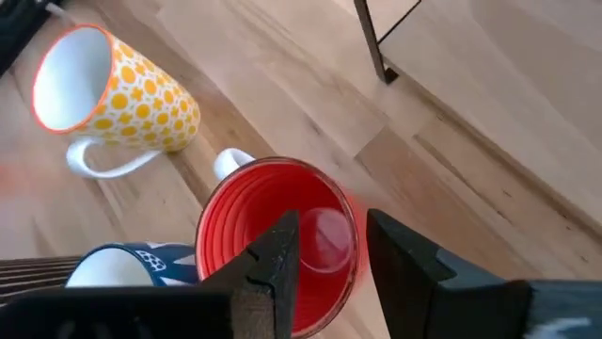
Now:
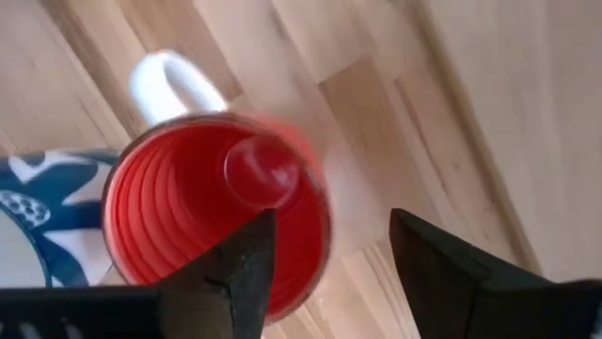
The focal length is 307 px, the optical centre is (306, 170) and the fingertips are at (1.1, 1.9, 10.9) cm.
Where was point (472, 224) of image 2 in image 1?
[563, 253]
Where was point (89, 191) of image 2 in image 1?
[191, 259]
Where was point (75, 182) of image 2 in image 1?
[183, 253]
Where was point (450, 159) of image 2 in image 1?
[496, 188]
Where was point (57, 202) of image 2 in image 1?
[171, 261]
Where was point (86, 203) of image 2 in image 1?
[188, 265]
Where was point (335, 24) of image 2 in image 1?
[356, 113]
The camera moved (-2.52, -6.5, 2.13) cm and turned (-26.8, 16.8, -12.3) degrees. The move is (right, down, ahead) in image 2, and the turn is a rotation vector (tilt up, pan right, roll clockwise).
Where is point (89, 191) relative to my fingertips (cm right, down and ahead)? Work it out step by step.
In image 1: (191, 259)
Lens distortion: small
Corrected for the turn = (191, 259) rotated by (26.8, -16.8, 12.3) degrees = (69, 73)
Disparity in y = 73 − 191 = -118 px
Pixels from centre = 73 − 170 = -97 px
Depth = (focal length × move down − pixels from centre × move ahead) / disparity = (307 × (-6.5) − (-97) × 2.13) / (-118) = (-1995.5 − (-206.61)) / (-118) = -1788.89 / (-118) = 15.2 cm
Right of the camera ≈ -10.9 cm
Down from the camera ≈ 1.1 cm
Offset = (right, down, depth) − fingertips = (-10.9, 1.1, 15.2) − (1.1, 1.9, 10.9) = (-12.0, -0.8, 4.3) cm
Between the fingers? no
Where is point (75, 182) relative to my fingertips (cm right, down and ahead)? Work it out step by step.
In image 1: (183, 253)
Lens distortion: small
Corrected for the turn = (183, 253) rotated by (26.8, -16.8, 12.3) degrees = (57, 63)
Disparity in y = 63 − 182 = -119 px
Pixels from centre = 63 − 170 = -107 px
Depth = (focal length × move down − pixels from centre × move ahead) / disparity = (307 × (-6.5) − (-107) × 2.13) / (-119) = (-1995.5 − (-227.91)) / (-119) = -1767.59 / (-119) = 14.9 cm
Right of the camera ≈ -11.4 cm
Down from the camera ≈ 0.6 cm
Offset = (right, down, depth) − fingertips = (-11.4, 0.6, 14.9) − (1.1, 1.9, 10.9) = (-12.5, -1.3, 4.0) cm
Between the fingers? no
